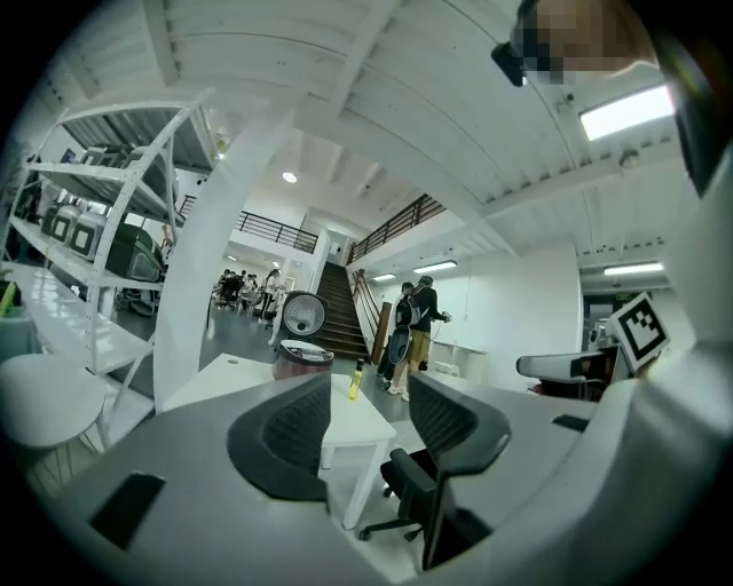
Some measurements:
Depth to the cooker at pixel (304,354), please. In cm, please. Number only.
64.3

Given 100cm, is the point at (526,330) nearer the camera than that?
no

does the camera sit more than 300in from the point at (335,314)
no

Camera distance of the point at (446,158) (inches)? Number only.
55.9

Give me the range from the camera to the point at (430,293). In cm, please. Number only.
213.5

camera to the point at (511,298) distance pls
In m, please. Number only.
2.410

